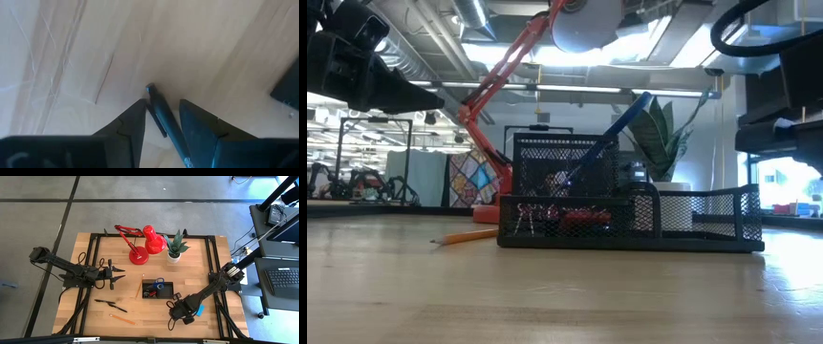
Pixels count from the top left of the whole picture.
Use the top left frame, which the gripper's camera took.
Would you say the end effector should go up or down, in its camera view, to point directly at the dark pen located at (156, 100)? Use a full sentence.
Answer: Pointing the TCP at the dark pen located at (156, 100) means moving it in the image up.
